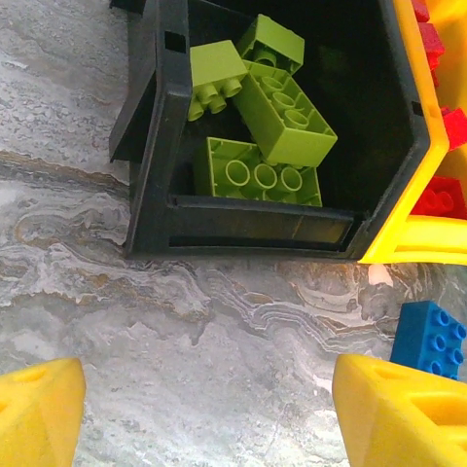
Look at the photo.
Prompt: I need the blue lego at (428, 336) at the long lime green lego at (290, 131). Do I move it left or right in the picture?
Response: left

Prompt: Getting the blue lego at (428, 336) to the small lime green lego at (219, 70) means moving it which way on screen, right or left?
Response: left

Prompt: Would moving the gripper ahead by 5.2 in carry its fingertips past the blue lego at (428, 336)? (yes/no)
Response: yes

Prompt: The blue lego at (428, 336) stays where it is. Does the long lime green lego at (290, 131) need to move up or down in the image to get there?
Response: down

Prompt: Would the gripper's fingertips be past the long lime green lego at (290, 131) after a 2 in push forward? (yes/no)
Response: no

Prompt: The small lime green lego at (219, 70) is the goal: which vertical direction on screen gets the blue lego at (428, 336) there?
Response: up

